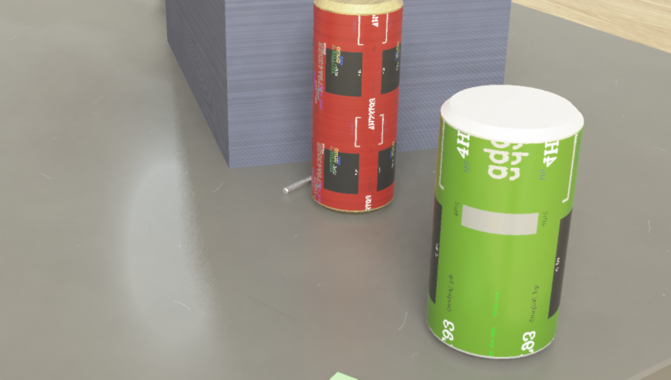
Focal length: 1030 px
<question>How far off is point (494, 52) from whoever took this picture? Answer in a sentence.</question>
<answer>Looking through the camera, point (494, 52) is about 72.6 centimeters away.</answer>
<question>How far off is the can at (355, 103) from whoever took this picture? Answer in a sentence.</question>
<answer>Looking through the camera, the can at (355, 103) is about 61.0 centimeters away.</answer>
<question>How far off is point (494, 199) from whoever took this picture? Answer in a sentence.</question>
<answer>Looking through the camera, point (494, 199) is about 46.5 centimeters away.</answer>
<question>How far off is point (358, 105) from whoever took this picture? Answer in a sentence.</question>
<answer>Looking through the camera, point (358, 105) is about 61.0 centimeters away.</answer>
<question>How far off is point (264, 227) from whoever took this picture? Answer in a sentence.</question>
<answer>Looking through the camera, point (264, 227) is about 62.8 centimeters away.</answer>
